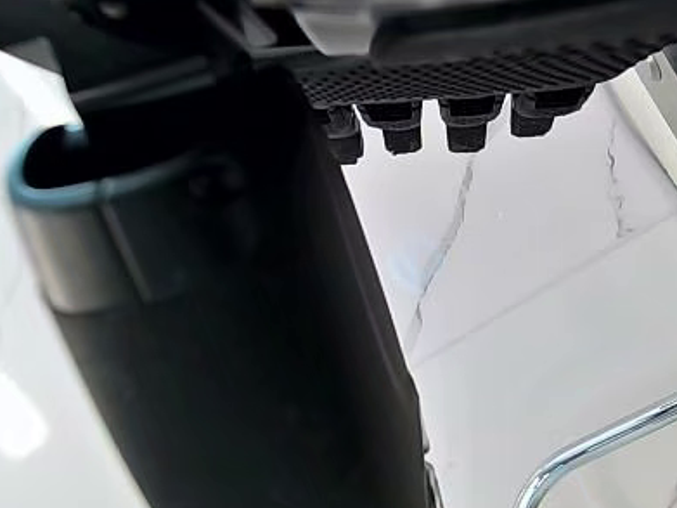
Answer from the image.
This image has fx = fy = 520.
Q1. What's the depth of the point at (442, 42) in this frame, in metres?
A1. 0.062 metres

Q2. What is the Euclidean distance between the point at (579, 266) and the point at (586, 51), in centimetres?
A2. 42.4 centimetres

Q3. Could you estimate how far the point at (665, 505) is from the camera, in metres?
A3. 0.460 metres

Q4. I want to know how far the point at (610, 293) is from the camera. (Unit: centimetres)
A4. 44.0 centimetres

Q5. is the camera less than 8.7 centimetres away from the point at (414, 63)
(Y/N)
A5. Y

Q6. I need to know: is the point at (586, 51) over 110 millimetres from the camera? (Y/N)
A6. N

